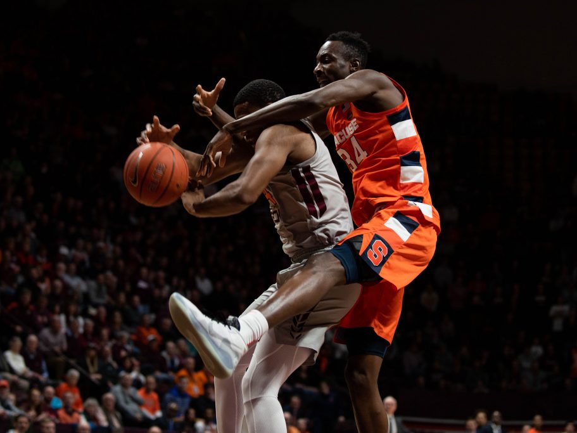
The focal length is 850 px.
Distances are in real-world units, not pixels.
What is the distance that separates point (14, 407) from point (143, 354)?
2.56 m

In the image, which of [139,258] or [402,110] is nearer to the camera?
[402,110]

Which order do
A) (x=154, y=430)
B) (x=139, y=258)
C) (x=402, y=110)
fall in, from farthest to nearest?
(x=139, y=258) → (x=154, y=430) → (x=402, y=110)

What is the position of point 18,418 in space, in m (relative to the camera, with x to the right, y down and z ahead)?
(-2.81, 2.10, 8.88)

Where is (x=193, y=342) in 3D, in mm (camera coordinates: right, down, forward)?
(-408, 538, 3653)

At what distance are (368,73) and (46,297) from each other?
8.11m

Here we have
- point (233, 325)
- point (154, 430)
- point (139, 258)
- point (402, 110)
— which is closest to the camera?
point (233, 325)

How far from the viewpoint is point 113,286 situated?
12.6 metres

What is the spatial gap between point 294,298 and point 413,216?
80cm

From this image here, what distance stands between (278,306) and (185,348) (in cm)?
888

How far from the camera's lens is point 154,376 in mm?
11323

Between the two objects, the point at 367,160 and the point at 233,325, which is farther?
the point at 367,160

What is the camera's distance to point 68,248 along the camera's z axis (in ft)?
42.1

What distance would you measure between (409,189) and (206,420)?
7817 millimetres

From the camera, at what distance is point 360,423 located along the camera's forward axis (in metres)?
4.31

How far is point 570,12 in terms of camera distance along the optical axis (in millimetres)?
18856

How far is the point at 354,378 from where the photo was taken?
4311 millimetres

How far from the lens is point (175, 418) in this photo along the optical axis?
36.5 ft

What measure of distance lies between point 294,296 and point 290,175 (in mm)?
707

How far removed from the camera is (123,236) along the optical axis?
13890 mm

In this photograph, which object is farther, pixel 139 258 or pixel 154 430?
pixel 139 258

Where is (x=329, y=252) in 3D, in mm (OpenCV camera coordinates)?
(191, 170, 4007)

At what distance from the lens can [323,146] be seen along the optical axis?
14.5 ft
